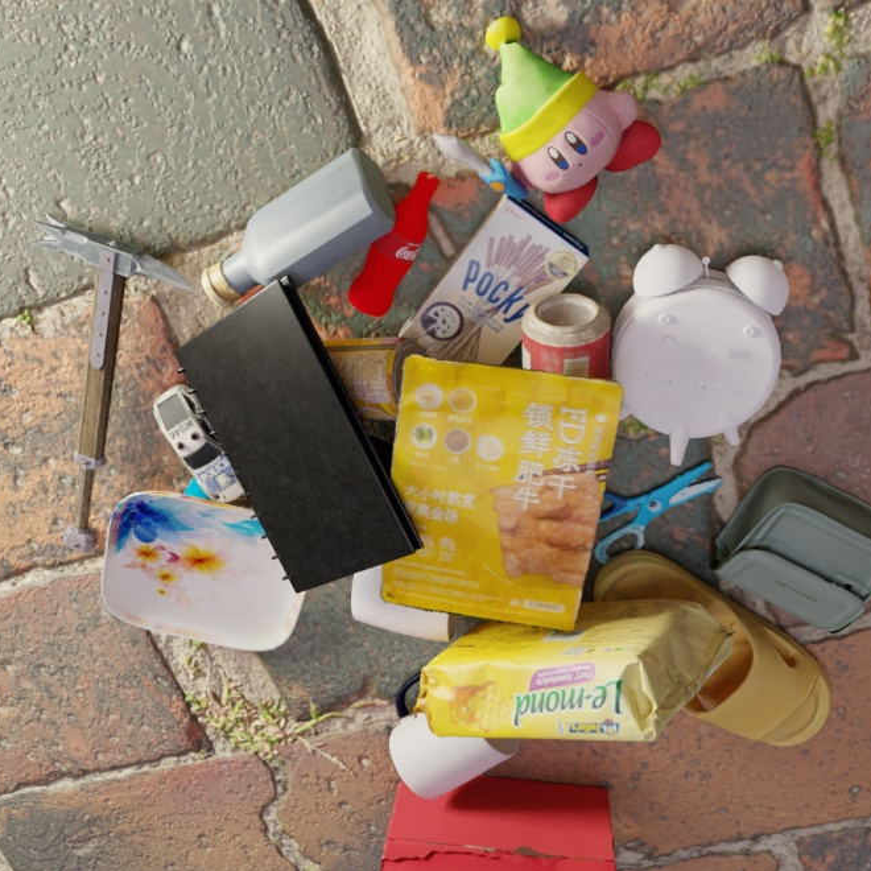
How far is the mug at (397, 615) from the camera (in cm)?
109.7
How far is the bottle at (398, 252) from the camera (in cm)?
95.0
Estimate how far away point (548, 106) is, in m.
0.829
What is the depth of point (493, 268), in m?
0.951
